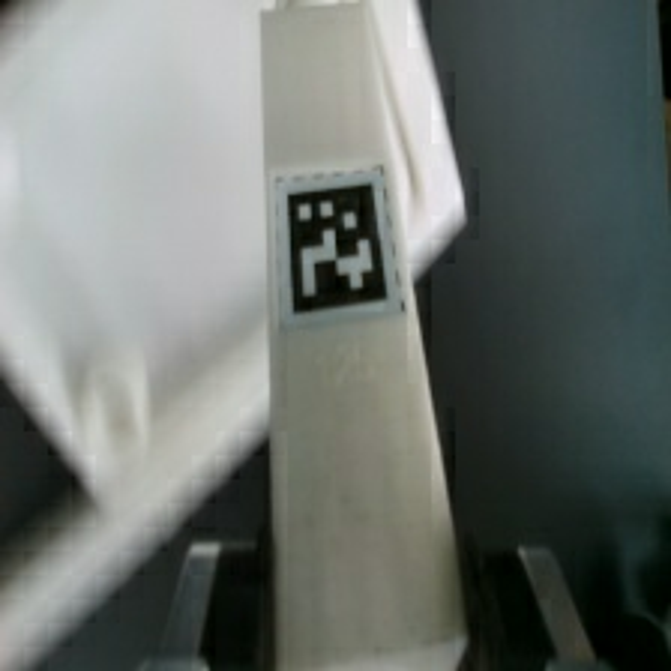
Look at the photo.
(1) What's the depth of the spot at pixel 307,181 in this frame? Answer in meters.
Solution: About 0.107m.
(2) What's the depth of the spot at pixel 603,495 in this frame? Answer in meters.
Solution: About 0.448m.
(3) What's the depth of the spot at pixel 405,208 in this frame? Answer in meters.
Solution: About 0.276m.
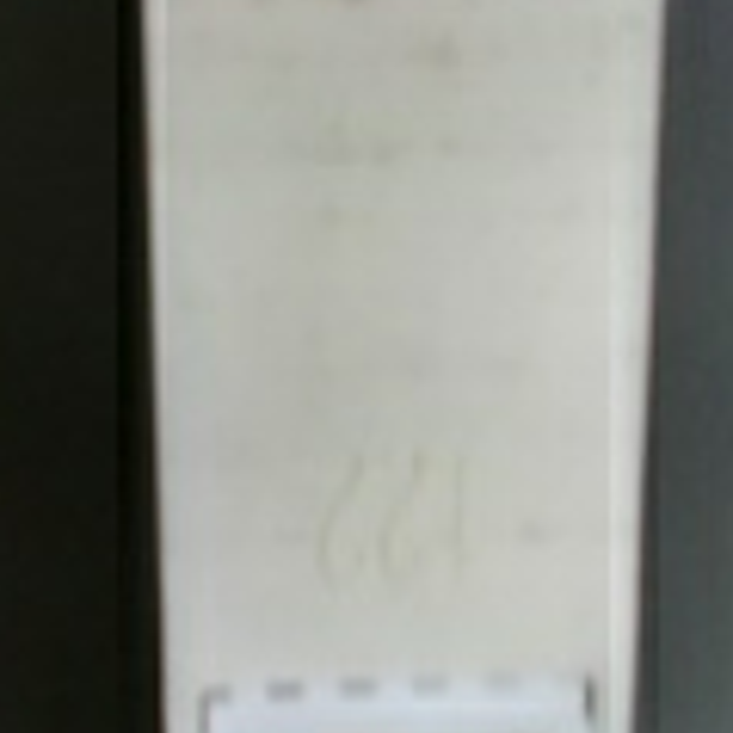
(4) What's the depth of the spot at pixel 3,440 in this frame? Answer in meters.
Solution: About 0.088m.
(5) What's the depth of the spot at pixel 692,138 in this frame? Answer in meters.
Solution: About 0.093m.
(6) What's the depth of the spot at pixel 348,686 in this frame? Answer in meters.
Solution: About 0.063m.
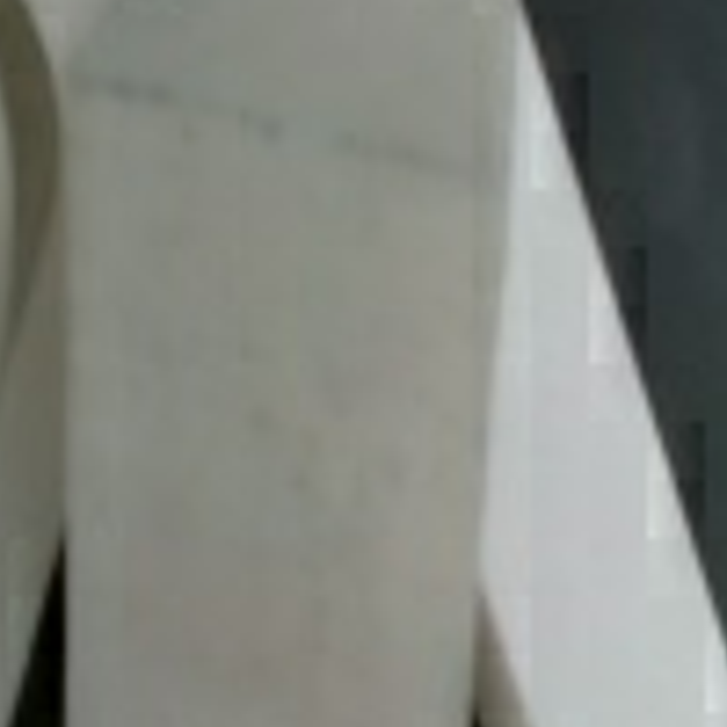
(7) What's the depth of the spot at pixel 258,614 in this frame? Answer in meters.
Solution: About 0.084m.
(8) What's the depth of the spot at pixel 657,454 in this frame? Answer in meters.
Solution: About 0.119m.
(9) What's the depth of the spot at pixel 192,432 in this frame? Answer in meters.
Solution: About 0.081m.
